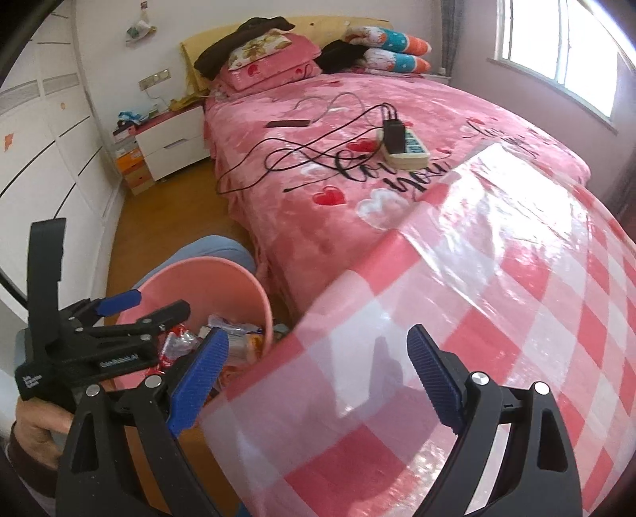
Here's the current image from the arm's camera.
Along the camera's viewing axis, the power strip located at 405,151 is 45 cm out.
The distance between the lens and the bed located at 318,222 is 35 cm.
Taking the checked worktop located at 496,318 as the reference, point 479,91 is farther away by 155 cm.
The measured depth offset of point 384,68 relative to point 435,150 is 87 cm.
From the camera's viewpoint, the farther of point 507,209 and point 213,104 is point 213,104.
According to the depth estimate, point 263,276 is 54 cm from the camera.
